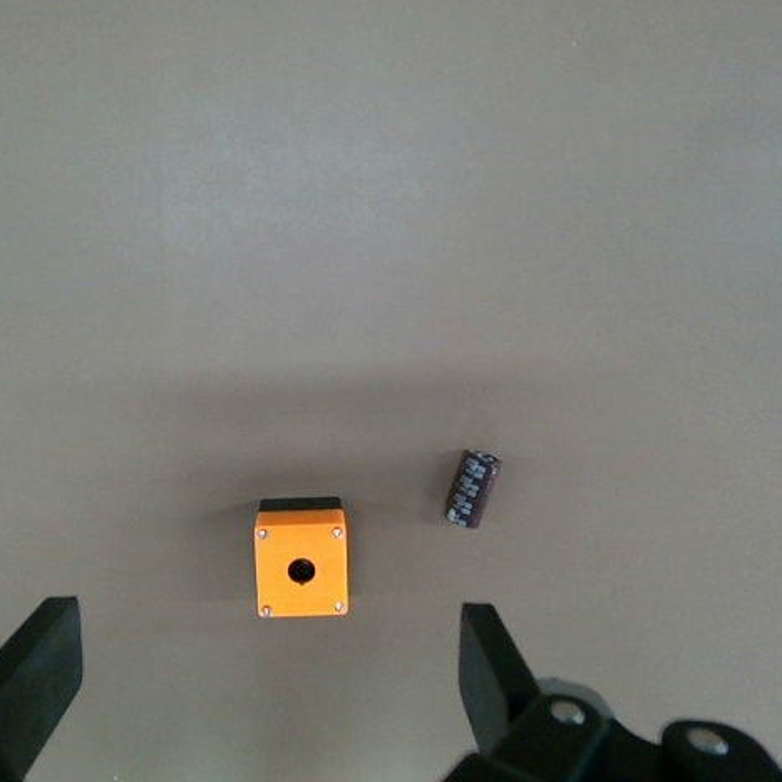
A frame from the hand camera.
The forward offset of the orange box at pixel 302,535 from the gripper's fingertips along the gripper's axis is 33.6 cm.
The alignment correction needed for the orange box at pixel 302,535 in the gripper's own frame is 0.1 cm to the right and 9.9 cm down.
